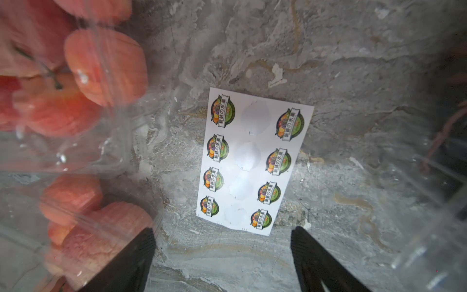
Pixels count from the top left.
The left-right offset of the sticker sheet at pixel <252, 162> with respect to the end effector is 2 cm right.
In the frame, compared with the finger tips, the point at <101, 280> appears lower.
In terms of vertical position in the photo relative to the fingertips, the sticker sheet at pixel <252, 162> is further up.
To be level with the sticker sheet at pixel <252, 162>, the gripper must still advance 5 cm.
